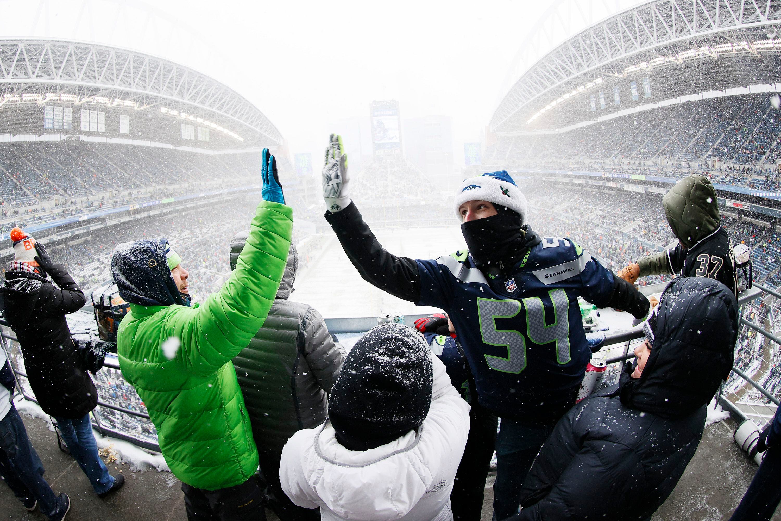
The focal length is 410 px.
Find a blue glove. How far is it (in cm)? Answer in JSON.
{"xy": [270, 179], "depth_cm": 121.6}
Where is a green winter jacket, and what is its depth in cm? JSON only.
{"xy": [206, 363], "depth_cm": 117.0}
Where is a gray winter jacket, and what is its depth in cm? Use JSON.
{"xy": [287, 368], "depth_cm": 142.5}
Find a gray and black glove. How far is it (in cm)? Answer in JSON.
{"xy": [335, 176], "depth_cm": 131.5}
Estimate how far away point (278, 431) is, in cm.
149.6
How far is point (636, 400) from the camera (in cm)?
111.8
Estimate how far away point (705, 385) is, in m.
1.067
